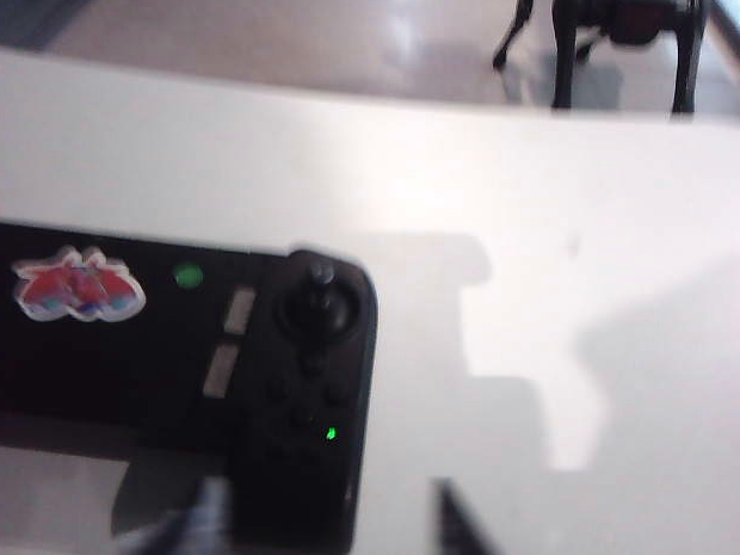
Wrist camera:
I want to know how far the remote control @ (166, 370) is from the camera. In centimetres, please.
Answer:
18.4 cm
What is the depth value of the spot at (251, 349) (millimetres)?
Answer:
179 mm
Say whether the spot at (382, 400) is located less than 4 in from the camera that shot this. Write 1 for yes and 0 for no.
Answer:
0
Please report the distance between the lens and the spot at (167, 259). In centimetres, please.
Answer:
21.6 cm
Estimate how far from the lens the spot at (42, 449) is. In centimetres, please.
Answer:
19.1 cm
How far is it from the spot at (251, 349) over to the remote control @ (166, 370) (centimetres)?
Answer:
3.1 cm
